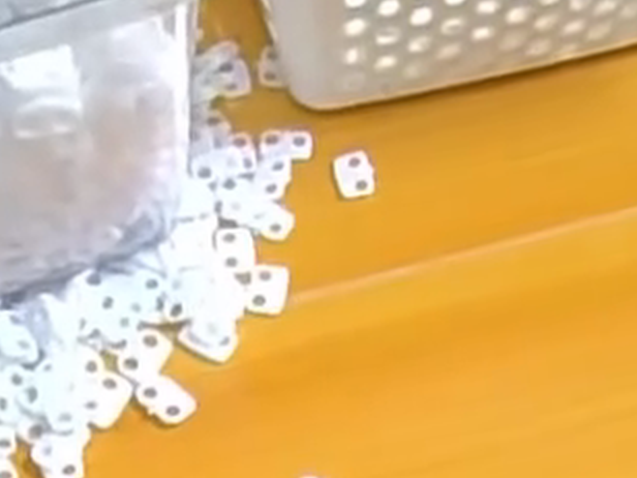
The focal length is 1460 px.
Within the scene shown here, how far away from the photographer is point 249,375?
0.470 metres

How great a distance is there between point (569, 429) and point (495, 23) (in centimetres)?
14.1

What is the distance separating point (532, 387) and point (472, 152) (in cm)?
9.9

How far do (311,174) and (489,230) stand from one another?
0.214 feet

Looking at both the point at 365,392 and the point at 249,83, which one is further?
the point at 249,83

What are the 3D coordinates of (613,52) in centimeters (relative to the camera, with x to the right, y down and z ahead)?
(11.2, -7.1, 55.8)

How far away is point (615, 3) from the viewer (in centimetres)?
51.3

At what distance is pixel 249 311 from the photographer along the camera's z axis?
484 mm

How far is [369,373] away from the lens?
470mm

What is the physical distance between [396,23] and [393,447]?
14.1 cm

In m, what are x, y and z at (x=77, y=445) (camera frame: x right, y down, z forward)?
(-0.075, 0.065, 0.455)

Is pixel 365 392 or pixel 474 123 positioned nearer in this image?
pixel 365 392

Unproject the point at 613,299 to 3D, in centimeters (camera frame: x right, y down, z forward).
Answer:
(9.9, 2.0, 49.0)

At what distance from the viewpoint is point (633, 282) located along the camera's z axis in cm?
49.2

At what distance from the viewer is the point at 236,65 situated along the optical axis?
547 mm

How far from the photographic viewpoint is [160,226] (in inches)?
18.88

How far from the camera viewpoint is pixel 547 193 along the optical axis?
52.0cm

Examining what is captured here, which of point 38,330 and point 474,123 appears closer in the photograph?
point 38,330

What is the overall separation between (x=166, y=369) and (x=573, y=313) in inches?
5.37

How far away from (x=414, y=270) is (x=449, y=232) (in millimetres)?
21

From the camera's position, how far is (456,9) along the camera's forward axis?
490mm
